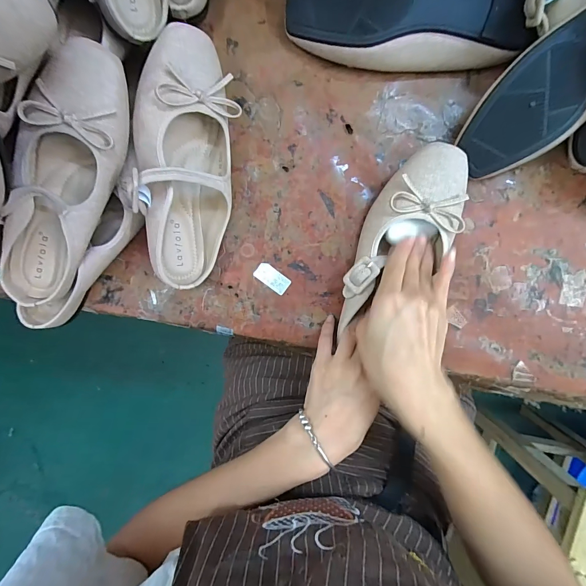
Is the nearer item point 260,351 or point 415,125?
point 415,125

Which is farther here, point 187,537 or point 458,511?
point 458,511

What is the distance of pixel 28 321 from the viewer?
1.177 feet

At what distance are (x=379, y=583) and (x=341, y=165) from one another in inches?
13.65

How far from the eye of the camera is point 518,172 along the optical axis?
13.85 inches

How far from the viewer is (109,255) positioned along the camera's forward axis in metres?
0.341

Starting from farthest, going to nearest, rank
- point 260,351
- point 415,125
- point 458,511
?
point 260,351 > point 415,125 > point 458,511

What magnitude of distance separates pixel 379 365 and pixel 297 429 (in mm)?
101

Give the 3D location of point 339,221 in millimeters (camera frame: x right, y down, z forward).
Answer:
(52, -79, 364)

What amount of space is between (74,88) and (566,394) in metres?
0.578

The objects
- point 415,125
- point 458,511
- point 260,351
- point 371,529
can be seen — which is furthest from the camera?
point 260,351

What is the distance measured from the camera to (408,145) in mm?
354

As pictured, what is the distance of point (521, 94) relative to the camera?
0.295 meters

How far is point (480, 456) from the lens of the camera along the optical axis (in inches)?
10.72

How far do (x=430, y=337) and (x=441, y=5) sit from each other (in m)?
0.304

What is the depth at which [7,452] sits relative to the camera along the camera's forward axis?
1.216 meters

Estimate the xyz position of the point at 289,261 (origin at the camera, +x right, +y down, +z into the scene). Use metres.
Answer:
(-0.004, -0.036, 0.371)

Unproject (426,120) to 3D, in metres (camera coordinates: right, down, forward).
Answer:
(0.142, -0.184, 0.350)

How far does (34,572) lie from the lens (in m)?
0.220

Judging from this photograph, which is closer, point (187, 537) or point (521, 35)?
point (187, 537)

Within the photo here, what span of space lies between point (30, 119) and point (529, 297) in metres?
0.511

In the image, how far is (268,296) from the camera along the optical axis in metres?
0.375

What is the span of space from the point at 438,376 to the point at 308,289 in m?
0.162
